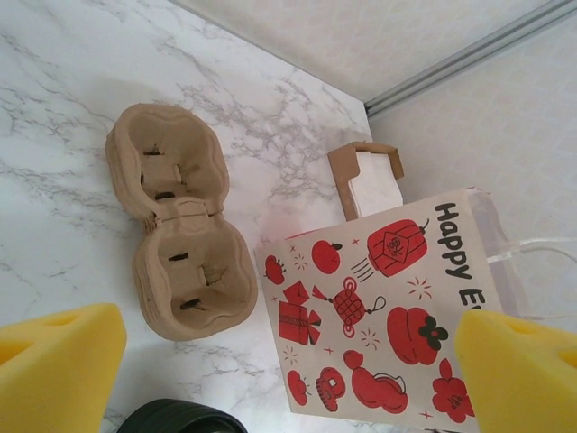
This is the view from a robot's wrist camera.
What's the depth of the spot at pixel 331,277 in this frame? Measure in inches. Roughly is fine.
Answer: 15 in
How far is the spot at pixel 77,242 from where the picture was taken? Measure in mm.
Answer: 313 mm
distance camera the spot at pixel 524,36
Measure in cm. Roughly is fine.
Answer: 69 cm
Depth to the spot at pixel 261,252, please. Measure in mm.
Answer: 457 mm
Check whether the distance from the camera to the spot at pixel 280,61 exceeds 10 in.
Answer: Yep
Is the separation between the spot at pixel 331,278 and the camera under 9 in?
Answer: Nope
